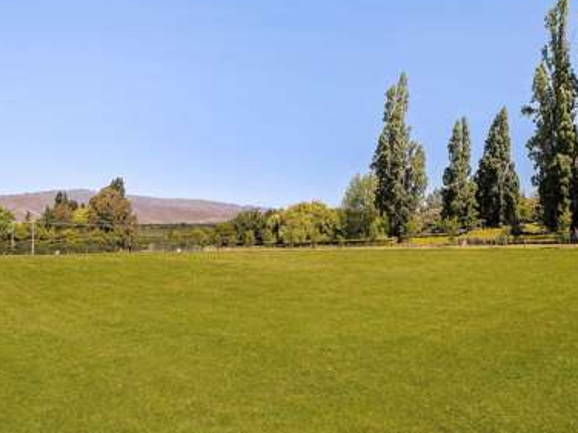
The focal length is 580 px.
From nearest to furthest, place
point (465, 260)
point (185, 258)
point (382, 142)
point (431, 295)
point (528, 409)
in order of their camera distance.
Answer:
point (528, 409) < point (431, 295) < point (465, 260) < point (185, 258) < point (382, 142)

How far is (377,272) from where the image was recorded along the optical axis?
91.5 ft

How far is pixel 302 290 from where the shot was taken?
21.5 meters

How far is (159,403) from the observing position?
8.83 meters

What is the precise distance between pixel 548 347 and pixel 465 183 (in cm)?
7061

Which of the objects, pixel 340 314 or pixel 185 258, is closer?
pixel 340 314

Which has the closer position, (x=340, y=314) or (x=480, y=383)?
(x=480, y=383)

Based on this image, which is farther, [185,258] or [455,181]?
[455,181]

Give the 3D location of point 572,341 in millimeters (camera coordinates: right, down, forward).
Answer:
(5488, 2424, 10833)

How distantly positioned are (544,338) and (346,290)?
10.1m

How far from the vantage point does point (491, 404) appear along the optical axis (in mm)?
7680

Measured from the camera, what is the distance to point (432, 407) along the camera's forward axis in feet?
25.5

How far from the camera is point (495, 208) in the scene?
77437 millimetres

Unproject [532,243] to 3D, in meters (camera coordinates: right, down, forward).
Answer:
(24.24, 2.68, 56.21)

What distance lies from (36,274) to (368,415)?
33.4 meters

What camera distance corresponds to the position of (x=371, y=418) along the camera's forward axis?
7.52 metres

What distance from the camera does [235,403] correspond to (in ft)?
28.2

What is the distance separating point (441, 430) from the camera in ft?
22.7

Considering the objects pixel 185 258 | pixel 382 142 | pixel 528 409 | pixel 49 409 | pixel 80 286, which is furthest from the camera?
pixel 382 142

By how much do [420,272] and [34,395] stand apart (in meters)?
20.1

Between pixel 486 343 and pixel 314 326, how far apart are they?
440cm

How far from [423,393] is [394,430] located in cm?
154

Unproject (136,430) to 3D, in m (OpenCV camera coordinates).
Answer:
(-1.98, 2.80, 7.72)
